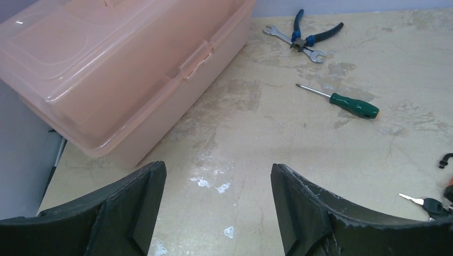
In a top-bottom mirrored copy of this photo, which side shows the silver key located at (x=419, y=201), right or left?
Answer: right
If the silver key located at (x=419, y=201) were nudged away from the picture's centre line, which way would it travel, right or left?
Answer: right
